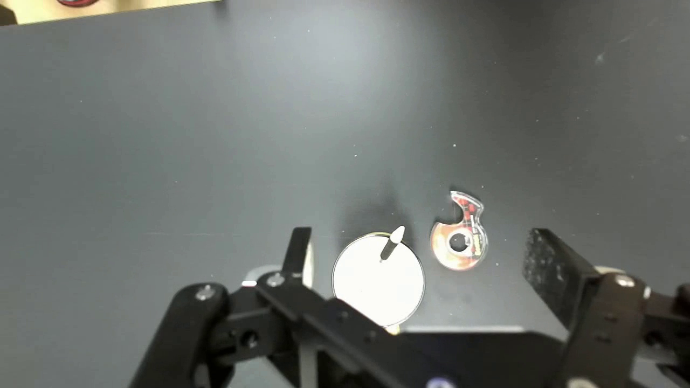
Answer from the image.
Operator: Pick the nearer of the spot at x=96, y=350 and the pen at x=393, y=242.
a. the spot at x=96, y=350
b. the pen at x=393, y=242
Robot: b
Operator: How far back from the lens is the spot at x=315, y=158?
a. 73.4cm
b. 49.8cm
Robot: b
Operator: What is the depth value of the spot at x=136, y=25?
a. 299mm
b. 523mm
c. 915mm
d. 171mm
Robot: b
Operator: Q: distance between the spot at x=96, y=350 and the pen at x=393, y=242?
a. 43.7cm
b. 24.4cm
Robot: a
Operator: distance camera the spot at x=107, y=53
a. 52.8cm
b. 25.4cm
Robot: a
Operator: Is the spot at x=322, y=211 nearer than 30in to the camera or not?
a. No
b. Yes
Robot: b
